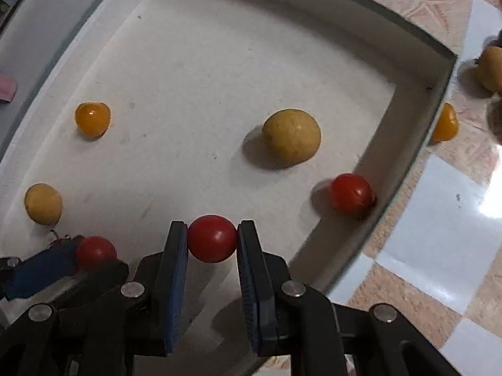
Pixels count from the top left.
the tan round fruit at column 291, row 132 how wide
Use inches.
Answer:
About 0.9in.
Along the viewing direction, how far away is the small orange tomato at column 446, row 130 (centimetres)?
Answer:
About 11.7cm.
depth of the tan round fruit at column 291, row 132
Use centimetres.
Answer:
About 12.9cm.
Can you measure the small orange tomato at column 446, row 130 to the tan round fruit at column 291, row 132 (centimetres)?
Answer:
About 8.1cm.
